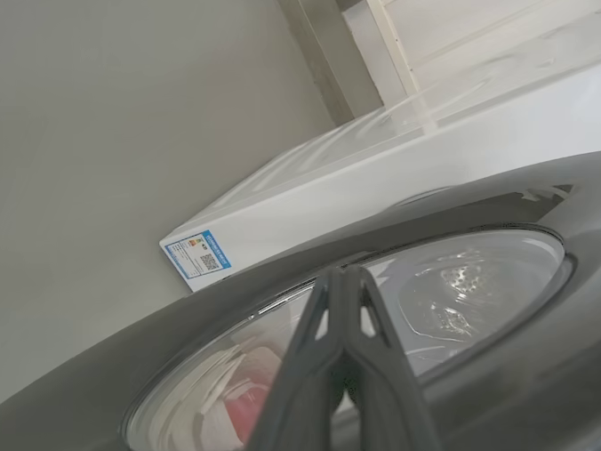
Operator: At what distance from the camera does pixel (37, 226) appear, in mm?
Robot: 559mm.
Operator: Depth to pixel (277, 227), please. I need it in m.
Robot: 0.567m.
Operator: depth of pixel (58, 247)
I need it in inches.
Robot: 22.6in.
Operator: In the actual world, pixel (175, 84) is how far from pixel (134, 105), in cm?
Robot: 9.5cm.
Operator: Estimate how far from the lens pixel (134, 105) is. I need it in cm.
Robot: 69.1cm.
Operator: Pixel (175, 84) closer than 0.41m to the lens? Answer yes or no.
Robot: No.
